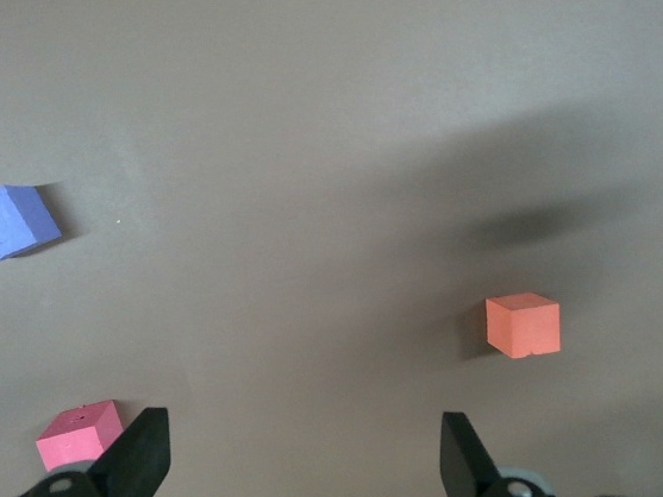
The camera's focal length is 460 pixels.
Say the depth of the pinkish-red foam cube at (79, 435). I need it in centimetres. Reply in plain English.
Relative to the camera, the pinkish-red foam cube at (79, 435) sits at a depth of 46.9 centimetres.

How far away from the viewer does the point at (598, 343) sit (centimetres)? Reply in plain English.
The camera depth at the point at (598, 343) is 61.7 centimetres.

What's the depth of the point at (319, 259) in this frame (centimetres)? Reply in plain English.
From the viewpoint of this photo, the point at (319, 259) is 54.3 centimetres away.

What distance is the point at (382, 60) from the camera at (centimetres)? Reply in plain English.
From the viewpoint of this photo, the point at (382, 60) is 52.4 centimetres away.

